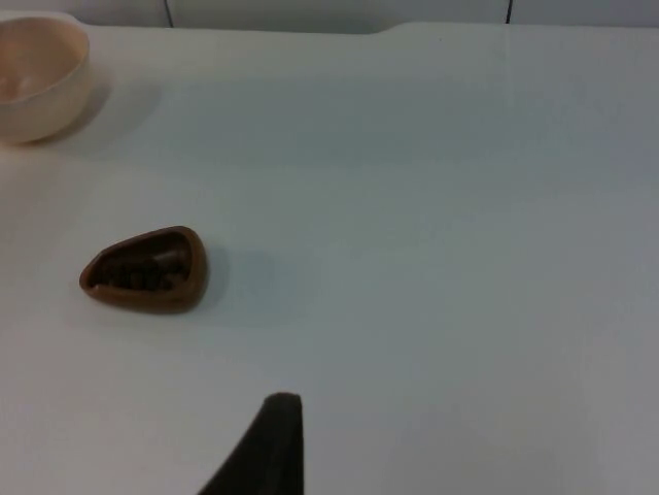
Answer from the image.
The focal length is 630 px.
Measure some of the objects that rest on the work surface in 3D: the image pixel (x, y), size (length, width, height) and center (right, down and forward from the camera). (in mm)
1. brown wooden bowl: [165, 269], [94, 70, 22], [-142, 23, 488] mm

